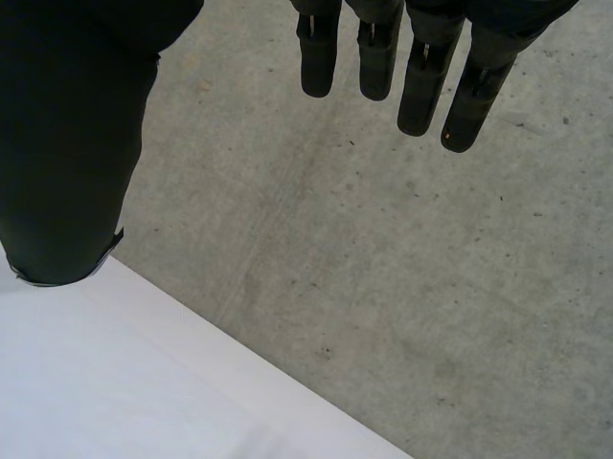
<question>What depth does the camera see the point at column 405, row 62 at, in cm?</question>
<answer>roughly 65.8 centimeters</answer>
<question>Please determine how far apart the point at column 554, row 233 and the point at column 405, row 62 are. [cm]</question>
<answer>roughly 37.4 centimeters</answer>
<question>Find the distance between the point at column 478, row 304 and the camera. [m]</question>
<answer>roughly 0.607 meters</answer>
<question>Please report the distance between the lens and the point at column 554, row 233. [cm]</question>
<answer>roughly 58.3 centimeters</answer>
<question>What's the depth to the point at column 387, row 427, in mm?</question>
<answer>roughly 636 millimeters</answer>
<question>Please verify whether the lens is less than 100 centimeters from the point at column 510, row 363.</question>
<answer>yes</answer>
